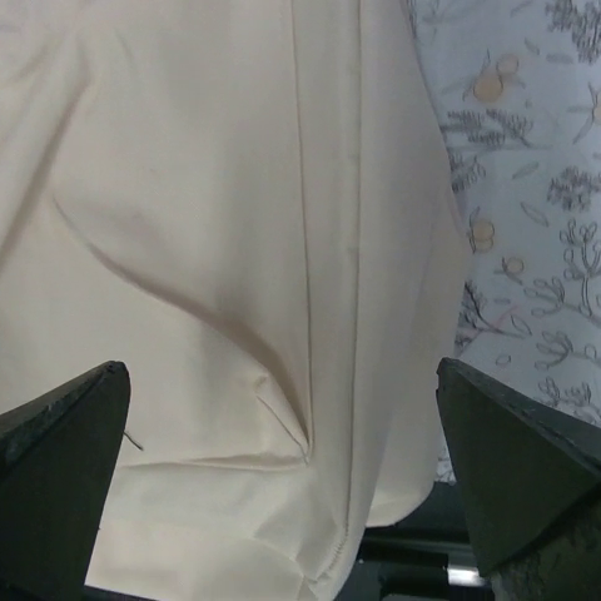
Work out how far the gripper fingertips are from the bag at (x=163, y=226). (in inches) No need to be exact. Measured at the fingertips, my distance to the bag at (x=163, y=226) is 4 inches.
